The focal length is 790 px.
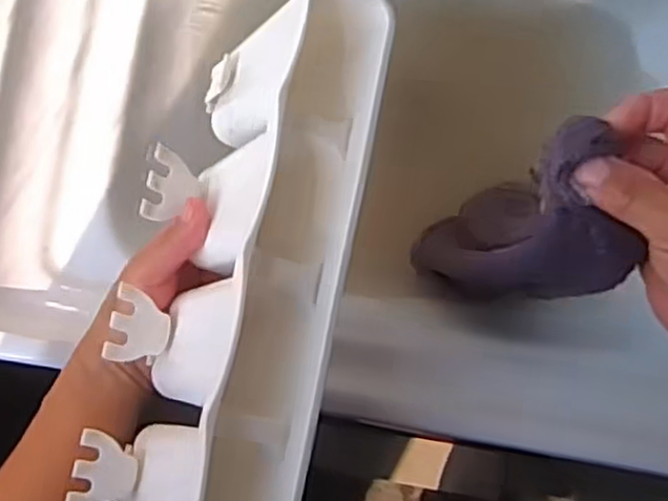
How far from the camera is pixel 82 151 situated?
0.549 metres

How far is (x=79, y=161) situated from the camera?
54.8 cm

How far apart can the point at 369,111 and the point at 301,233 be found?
0.078m

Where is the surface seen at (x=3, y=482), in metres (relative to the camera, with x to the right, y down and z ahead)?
(-0.177, 0.124, 0.394)

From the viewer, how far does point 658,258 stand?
1.207ft

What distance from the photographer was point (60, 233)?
0.539 metres

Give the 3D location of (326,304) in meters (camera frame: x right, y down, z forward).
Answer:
(-0.006, 0.027, 0.393)

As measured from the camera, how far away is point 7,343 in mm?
481

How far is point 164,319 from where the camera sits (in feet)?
1.385

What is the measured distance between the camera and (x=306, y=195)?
0.448 m

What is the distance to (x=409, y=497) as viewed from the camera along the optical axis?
132.3 centimetres

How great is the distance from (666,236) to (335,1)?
0.207m

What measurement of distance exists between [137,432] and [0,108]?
24.6 centimetres

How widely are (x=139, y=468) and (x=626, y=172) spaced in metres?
0.276

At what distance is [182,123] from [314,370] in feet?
0.975

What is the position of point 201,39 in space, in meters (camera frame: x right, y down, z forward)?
(-0.107, -0.166, 0.622)

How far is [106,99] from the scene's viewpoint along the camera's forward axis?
55.8 centimetres

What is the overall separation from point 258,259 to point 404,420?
0.548 feet
